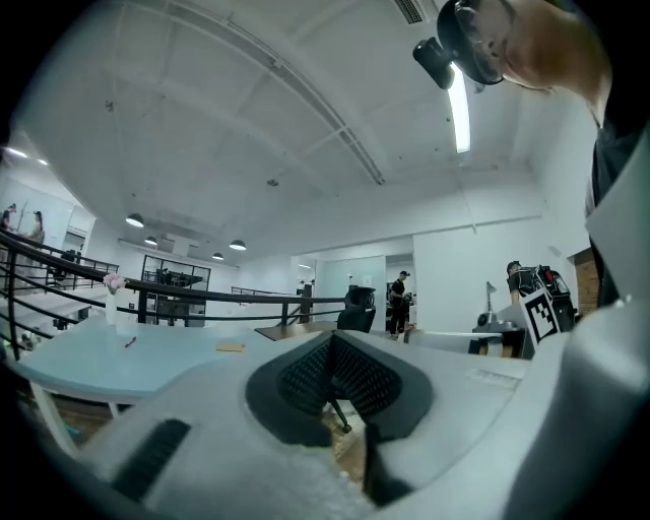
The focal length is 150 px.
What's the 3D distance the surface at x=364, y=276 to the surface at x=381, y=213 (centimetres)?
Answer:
263.2 centimetres
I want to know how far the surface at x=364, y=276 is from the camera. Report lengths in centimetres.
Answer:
520.8 centimetres
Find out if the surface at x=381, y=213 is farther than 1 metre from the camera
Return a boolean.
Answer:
true
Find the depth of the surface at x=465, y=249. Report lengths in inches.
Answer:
82.2 inches
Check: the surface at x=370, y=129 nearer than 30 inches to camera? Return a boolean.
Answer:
false
